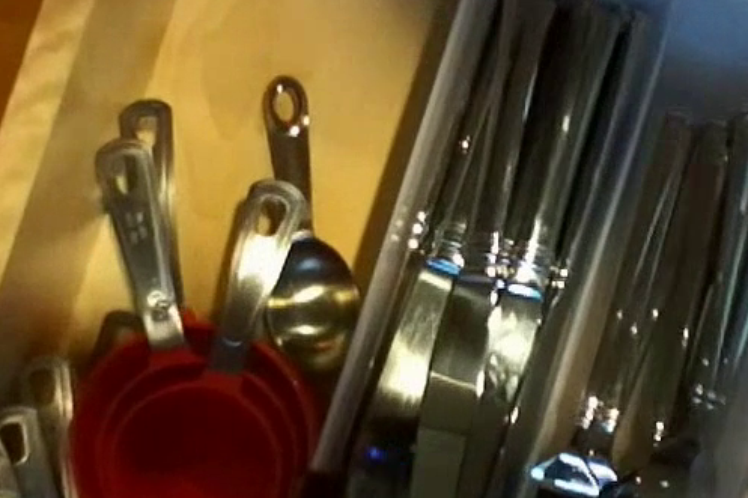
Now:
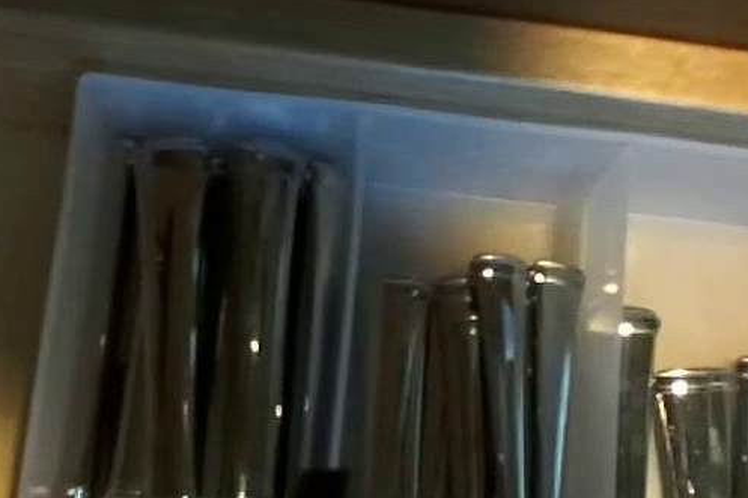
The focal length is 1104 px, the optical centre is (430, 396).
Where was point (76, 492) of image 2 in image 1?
[422, 216]
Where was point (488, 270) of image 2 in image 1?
[746, 117]
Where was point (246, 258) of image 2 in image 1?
[570, 73]
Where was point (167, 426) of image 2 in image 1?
[491, 184]
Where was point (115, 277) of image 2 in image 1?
[476, 70]
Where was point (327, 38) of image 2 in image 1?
out of view
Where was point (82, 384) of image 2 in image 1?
[441, 142]
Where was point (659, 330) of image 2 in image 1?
out of view
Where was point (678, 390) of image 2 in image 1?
out of view
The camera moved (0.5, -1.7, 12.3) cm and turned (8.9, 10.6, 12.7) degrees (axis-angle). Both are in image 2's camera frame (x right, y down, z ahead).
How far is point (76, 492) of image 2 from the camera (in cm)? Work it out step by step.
Same point in image 1: (422, 216)
Lens distortion: small
Corrected for the turn = (422, 216) rotated by (-8.9, -10.6, -12.7) degrees = (197, 415)
Shift in x = 197 − 76 = 121 px
Pixels from centre = 197 − 430 = -233 px
Depth = (focal length × move right − pixels from centre × move ahead) / shift = (1104 × 0.5 − (-233) × 12.3) / 121 = (552 − (-2865.9)) / 121 = 3417.9 / 121 = 28.2 cm
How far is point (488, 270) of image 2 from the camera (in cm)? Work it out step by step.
Same point in image 1: (746, 117)
Lens distortion: small
Corrected for the turn = (746, 117) rotated by (-8.9, -10.6, -12.7) degrees = (483, 262)
Shift in y = 262 − 270 = -8 px, too small to triangulate
Estimated depth ≈ 31.5 cm
